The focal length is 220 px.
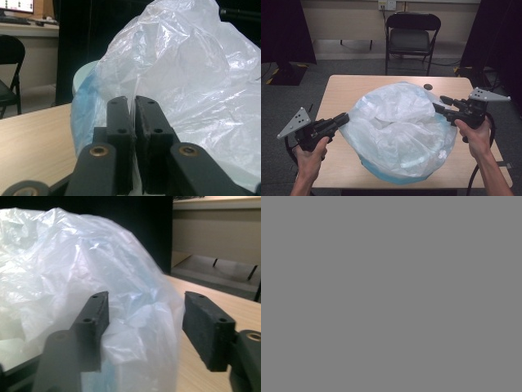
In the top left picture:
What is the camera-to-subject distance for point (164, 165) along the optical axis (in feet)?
0.264

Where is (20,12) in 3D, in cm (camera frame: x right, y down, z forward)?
(-93.3, -72.9, 181.4)

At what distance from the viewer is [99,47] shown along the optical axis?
1712 mm

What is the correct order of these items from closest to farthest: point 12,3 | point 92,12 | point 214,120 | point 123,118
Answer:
point 123,118 → point 214,120 → point 92,12 → point 12,3

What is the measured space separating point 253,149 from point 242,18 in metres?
1.221

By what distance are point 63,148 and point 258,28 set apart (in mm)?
1097

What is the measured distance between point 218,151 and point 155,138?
0.254 feet

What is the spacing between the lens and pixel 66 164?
1.522 ft

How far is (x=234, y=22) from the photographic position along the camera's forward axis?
1.206 m

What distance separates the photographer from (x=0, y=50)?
1074 millimetres

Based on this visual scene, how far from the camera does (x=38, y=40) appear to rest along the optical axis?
5.731 feet

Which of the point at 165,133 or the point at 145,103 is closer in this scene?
the point at 165,133

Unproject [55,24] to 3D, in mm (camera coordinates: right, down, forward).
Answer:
(-696, -680, 2013)

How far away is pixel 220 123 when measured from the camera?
6.09 inches

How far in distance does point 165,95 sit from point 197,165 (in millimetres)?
95

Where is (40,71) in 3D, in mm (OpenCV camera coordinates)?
(-776, -227, 1871)

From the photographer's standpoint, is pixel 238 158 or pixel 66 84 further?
pixel 66 84

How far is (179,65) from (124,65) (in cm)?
4.1

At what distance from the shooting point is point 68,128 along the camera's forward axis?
59.6 cm

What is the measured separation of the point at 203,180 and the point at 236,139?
9.9 cm

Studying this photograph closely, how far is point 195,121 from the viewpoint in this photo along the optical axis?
153mm

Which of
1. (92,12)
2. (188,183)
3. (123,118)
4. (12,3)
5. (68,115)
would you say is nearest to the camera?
(188,183)

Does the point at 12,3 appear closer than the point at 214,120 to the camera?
No
